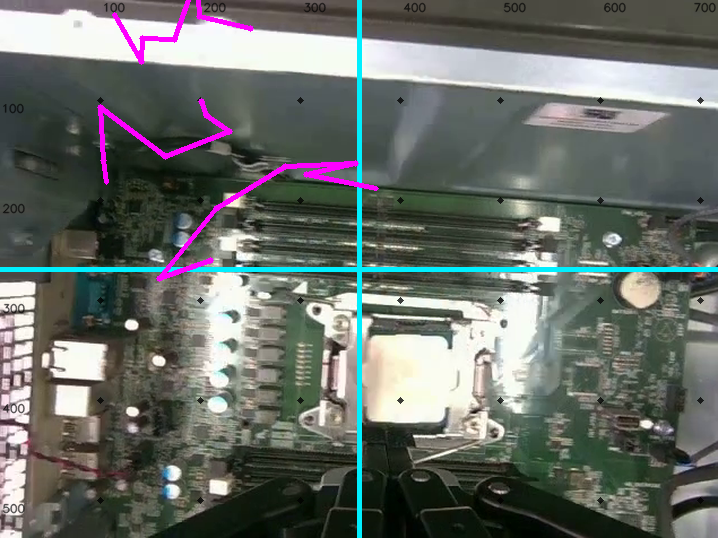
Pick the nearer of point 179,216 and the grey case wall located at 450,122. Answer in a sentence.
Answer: Comparing how far point 179,216 and the grey case wall located at 450,122 are from the camera, the nearer is the grey case wall located at 450,122.
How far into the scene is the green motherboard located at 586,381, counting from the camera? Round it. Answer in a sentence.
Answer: The depth at the green motherboard located at 586,381 is 23 centimetres.
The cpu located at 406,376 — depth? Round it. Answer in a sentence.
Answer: From the look of it, the cpu located at 406,376 is 22 centimetres from the camera.
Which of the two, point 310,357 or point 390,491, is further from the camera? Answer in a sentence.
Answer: When point 310,357 and point 390,491 are compared by camera distance, the farther is point 310,357.
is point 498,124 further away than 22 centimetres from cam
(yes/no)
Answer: No.
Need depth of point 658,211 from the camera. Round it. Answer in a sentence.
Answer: The distance from the camera to point 658,211 is 23 centimetres.
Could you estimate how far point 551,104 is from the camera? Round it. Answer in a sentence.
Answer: From the look of it, point 551,104 is 11 centimetres from the camera.
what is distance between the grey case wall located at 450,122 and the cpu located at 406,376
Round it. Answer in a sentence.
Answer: The grey case wall located at 450,122 and the cpu located at 406,376 sit about 13 centimetres from each other.
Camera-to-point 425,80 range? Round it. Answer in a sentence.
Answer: Point 425,80 sits 8 centimetres from the camera.
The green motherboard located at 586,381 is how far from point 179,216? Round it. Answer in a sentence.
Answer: The segment joining point 179,216 and the green motherboard located at 586,381 has a length of 22 centimetres.
